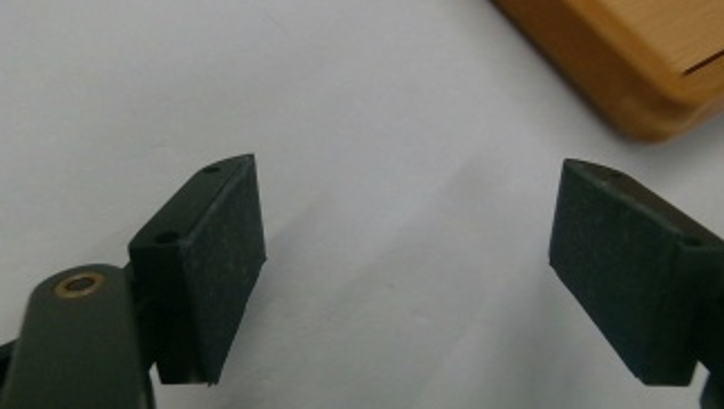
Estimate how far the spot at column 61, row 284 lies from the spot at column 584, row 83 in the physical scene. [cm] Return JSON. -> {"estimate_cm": 13.6}
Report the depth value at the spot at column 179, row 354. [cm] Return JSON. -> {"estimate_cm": 7.2}
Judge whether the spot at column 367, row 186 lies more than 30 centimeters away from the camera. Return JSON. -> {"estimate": false}
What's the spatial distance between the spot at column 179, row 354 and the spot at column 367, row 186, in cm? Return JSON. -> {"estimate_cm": 6.8}
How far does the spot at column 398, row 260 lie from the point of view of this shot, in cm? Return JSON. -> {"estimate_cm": 11.9}
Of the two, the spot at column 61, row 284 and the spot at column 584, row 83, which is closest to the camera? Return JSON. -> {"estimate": "spot at column 61, row 284"}
